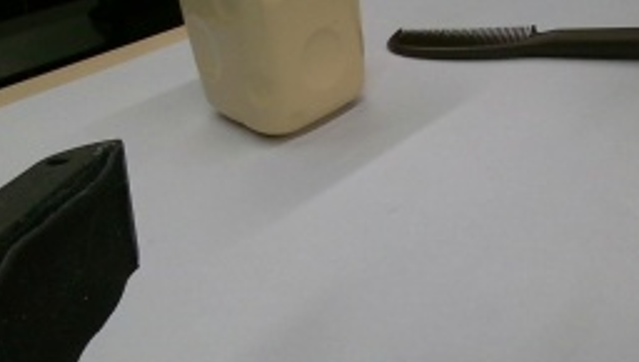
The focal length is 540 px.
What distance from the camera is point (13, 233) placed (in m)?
0.07

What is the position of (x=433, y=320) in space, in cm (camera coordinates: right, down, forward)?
(4.2, 5.1, 19.8)

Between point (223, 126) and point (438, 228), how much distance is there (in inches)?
6.37

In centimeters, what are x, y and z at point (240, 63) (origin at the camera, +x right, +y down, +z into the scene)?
(-4.2, -6.3, 29.3)

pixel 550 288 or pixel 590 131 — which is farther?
pixel 590 131

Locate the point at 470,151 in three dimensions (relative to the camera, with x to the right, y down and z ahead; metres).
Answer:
(0.081, -0.016, 0.284)

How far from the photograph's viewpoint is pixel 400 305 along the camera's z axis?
0.21 m

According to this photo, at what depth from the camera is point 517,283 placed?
207 millimetres

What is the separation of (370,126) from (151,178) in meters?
0.13

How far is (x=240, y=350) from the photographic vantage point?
0.653ft

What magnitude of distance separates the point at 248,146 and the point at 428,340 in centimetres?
16.7

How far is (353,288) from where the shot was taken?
216mm

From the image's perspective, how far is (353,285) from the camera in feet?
0.71

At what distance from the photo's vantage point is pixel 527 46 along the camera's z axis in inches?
14.30

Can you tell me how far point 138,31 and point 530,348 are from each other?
4.814 feet

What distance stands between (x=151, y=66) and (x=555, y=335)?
14.28 inches

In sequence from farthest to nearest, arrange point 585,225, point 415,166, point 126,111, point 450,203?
point 126,111 → point 415,166 → point 450,203 → point 585,225

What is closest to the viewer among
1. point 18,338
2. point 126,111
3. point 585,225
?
point 18,338

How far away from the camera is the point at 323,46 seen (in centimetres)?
29.5

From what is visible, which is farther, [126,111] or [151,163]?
[126,111]

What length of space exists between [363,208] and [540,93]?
0.15 m

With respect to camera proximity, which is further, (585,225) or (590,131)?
(590,131)

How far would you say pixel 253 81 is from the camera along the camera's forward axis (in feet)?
0.97
